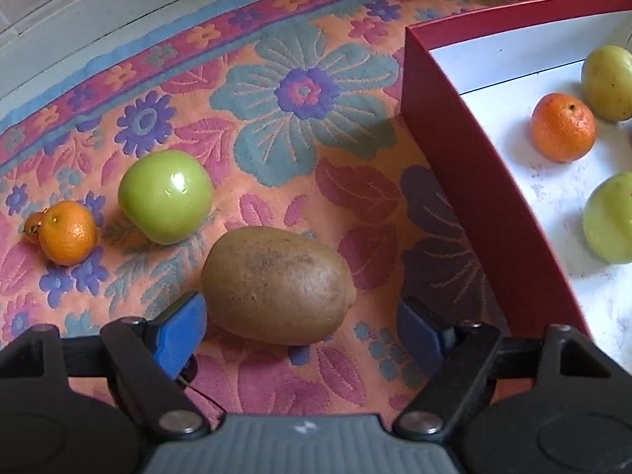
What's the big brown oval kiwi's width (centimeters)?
Around 6.6 cm
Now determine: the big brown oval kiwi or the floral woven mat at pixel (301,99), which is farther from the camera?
The floral woven mat
